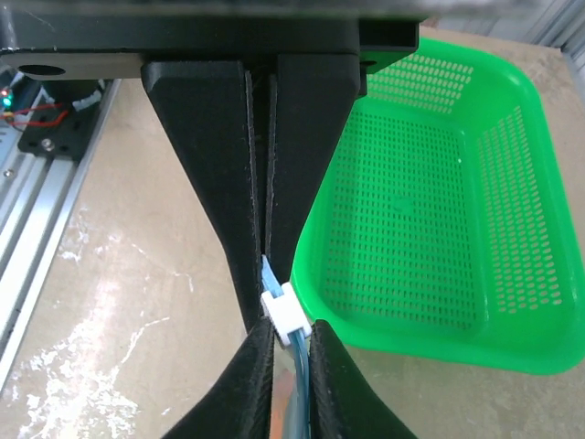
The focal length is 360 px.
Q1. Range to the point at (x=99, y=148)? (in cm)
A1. 43.0cm.

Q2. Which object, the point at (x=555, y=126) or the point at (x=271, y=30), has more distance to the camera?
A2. The point at (x=555, y=126).

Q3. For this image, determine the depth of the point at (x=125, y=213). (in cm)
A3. 39.8cm.

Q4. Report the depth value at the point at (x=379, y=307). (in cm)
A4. 38.2cm.

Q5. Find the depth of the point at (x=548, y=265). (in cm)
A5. 34.2cm.

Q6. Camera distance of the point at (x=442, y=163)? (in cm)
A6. 48.1cm.

